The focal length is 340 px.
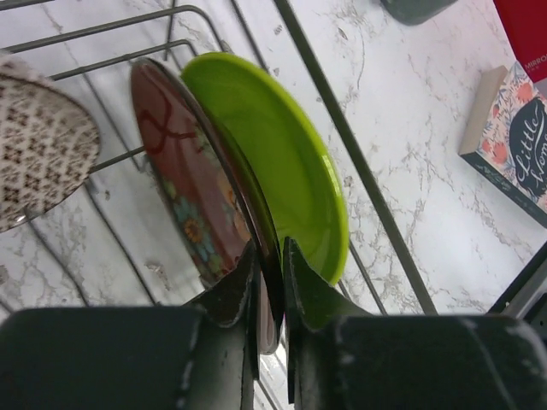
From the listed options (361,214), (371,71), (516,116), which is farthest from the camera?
(516,116)

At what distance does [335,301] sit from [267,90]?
98mm

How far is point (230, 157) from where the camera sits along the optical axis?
11.7 cm

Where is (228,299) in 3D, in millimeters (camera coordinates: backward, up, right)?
(-83, -23, -12)

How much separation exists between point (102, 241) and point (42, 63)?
0.416ft

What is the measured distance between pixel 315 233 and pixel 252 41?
210 mm

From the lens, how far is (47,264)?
0.22 metres

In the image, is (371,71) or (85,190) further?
(371,71)

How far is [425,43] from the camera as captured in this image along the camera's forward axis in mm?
388

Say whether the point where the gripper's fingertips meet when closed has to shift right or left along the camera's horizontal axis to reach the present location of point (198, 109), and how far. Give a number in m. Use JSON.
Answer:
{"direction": "left", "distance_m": 0.026}

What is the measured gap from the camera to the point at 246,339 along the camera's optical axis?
0.280 feet

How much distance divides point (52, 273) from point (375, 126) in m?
0.31

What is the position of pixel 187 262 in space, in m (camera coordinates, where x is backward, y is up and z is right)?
(-0.254, -0.043, -0.069)

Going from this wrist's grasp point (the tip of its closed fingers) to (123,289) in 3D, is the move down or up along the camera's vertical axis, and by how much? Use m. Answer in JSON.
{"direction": "down", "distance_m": 0.040}

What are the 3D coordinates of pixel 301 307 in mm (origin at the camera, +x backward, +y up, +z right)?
(-78, -24, 5)

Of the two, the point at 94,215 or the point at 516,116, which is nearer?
the point at 94,215

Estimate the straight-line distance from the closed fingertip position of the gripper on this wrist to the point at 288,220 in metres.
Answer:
0.03

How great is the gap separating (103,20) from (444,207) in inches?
14.61

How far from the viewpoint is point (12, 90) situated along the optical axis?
0.12 meters

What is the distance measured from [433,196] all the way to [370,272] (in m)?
0.12

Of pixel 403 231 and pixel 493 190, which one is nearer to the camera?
pixel 403 231

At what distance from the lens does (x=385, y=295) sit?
0.33 m

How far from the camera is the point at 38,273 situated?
214mm

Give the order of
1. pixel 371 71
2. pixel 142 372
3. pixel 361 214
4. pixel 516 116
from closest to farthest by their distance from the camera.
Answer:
pixel 142 372
pixel 361 214
pixel 371 71
pixel 516 116

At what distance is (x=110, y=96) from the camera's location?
0.24 metres

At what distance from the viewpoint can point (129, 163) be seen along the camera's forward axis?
24.2 cm

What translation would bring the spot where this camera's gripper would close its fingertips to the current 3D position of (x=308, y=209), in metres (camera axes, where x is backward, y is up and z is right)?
(-0.012, 0.017, 0.016)
